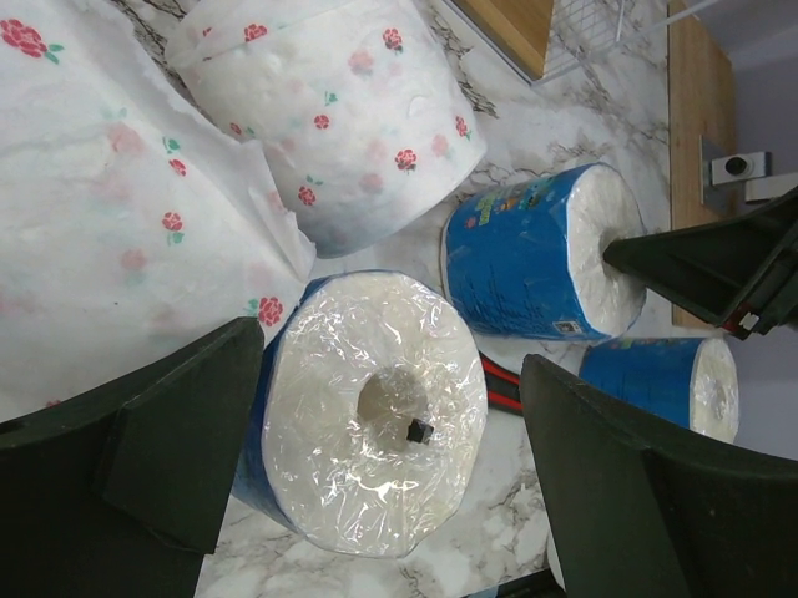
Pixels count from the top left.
In a list sorted by decreasing x-coordinate, would an object exactly at the image centre come before or after the blue roll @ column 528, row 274?
=> After
To look directly at the blue roll, should a person sharing the camera's viewpoint turn left or right?
=> Right
